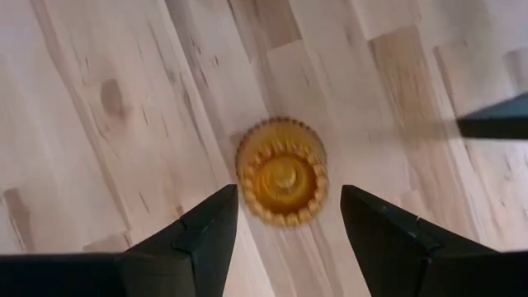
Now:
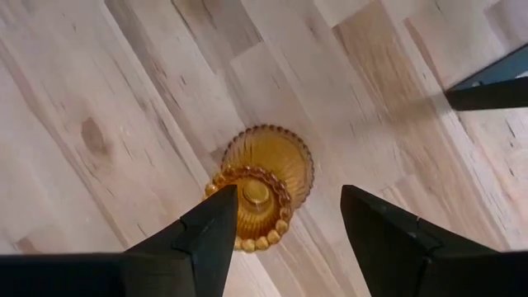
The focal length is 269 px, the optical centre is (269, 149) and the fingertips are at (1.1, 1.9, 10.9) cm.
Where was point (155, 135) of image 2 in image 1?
[177, 107]
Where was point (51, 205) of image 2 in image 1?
[51, 158]
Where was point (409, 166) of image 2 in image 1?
[415, 181]
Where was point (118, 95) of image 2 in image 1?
[147, 61]
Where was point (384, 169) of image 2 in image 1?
[392, 180]
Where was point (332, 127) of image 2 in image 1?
[352, 133]
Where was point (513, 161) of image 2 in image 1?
[505, 193]
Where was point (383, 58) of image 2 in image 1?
[408, 77]
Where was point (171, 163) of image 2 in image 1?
[187, 137]
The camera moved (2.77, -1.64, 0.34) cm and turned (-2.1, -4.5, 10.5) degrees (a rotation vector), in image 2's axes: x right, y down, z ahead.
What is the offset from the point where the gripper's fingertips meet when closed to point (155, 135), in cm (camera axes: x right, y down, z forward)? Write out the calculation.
In image 1: (177, 107)
Lens distortion: small
Without the rotation = (177, 107) rotated by (2.1, 4.5, -10.5) degrees = (193, 113)
Parallax in x = 193 - 155 = 38 px
Pixels from centre = 193 - 269 = -76 px
Depth = (focal length · move right - pixels from centre · move ahead) / parallax = (269 · 2.77 - (-76) · 0.34) / 38 = (745.13 - (-25.84)) / 38 = 770.97 / 38 = 20.3 cm
Right of the camera = (x - centre x) · depth / focal length = (155 - 269) · 20.3 / 269 = -8.6 cm
Down from the camera = (y - centre y) · depth / focal length = (135 - 149) · 20.3 / 269 = -1.1 cm
Offset = (right, down, depth) - fingertips = (-8.6, -1.1, 20.3) - (1.1, 1.9, 10.9) = (-9.7, -3.0, 9.4) cm
Would closing now pinch that exact spot? no
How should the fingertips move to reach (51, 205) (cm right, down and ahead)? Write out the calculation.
In image 1: (51, 158)
Lens distortion: small
Without the rotation = (51, 158) rotated by (2.1, 4.5, -10.5) degrees = (88, 183)
Parallax in x = 88 - 51 = 37 px
Pixels from centre = 88 - 269 = -181 px
Depth = (focal length · move right - pixels from centre · move ahead) / parallax = (269 · 2.77 - (-181) · 0.34) / 37 = (745.13 - (-61.54)) / 37 = 806.67 / 37 = 21.8 cm
Right of the camera ≈ -17.9 cm
Down from the camera ≈ 4.6 cm
Offset = (right, down, depth) - fingertips = (-17.9, 4.6, 21.8) - (1.1, 1.9, 10.9) = (-19.0, 2.7, 10.9) cm
Would closing now pinch that exact spot? no
